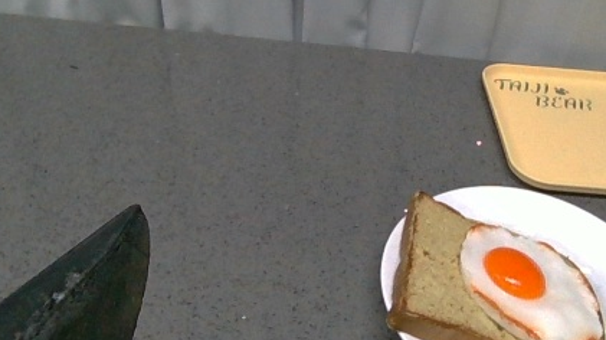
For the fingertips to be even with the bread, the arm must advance 0.163 metres.
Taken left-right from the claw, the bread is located 0.053 metres right.
